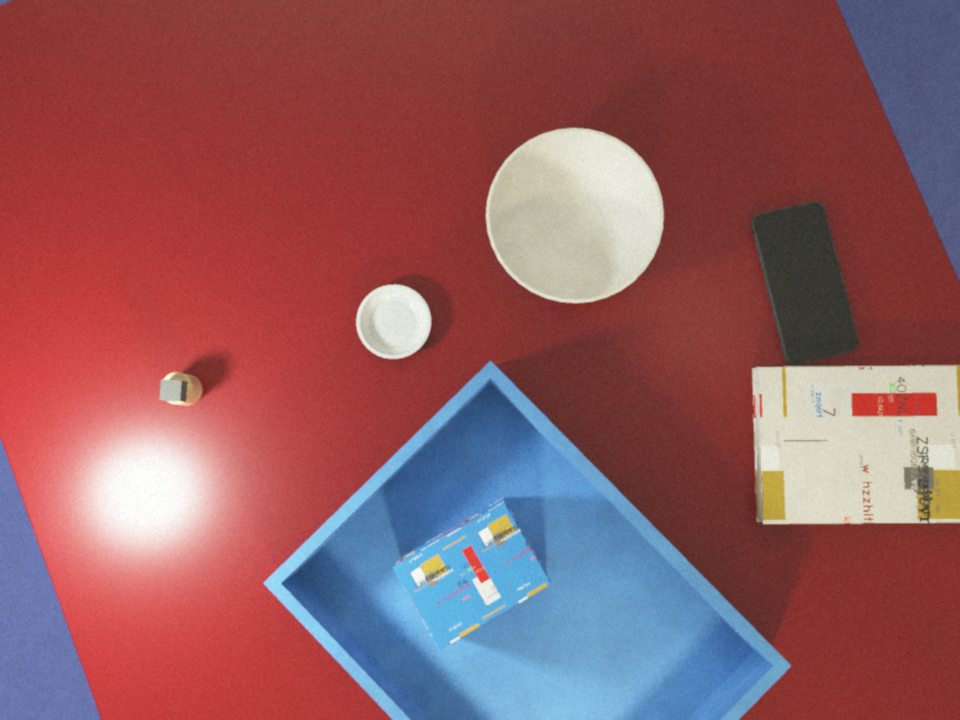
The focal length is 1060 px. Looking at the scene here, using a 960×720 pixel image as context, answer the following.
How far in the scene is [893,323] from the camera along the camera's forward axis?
108.7cm

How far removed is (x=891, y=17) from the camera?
6.055 ft

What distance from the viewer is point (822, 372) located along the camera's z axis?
3.473ft

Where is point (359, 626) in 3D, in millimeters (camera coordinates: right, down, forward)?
(-121, 268, 1065)

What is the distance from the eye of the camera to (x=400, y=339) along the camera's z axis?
1087mm

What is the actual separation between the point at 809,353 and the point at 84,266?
0.752 metres

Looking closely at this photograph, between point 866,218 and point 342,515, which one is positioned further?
point 866,218

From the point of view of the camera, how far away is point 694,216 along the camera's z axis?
1098 millimetres

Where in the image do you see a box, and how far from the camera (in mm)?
(471, 573), 982 mm

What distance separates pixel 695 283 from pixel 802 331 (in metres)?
0.118

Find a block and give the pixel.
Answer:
(173, 390)

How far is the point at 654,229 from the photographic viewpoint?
1.055m

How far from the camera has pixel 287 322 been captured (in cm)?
109.3

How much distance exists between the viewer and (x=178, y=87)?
1.115m

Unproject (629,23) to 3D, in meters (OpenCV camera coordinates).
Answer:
(0.157, -0.354, 1.115)

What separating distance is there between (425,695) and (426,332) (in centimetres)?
36.4

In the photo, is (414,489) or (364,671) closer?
(364,671)

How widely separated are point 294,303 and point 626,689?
0.515m
